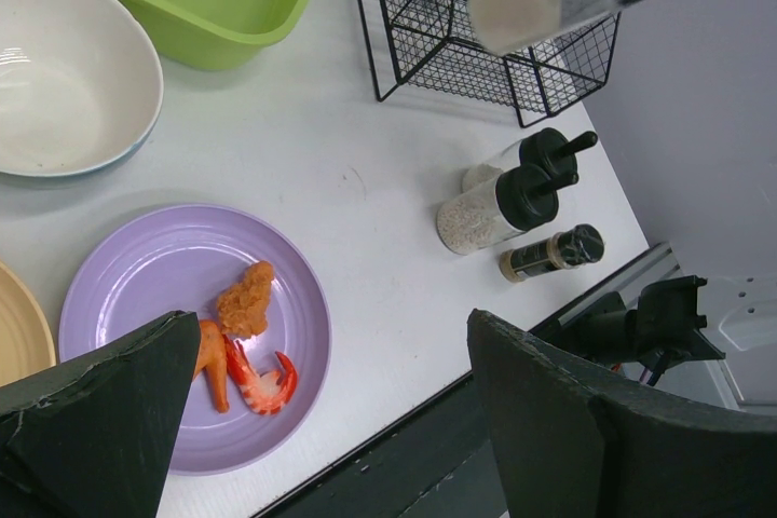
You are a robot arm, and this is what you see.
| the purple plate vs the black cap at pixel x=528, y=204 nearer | the purple plate |
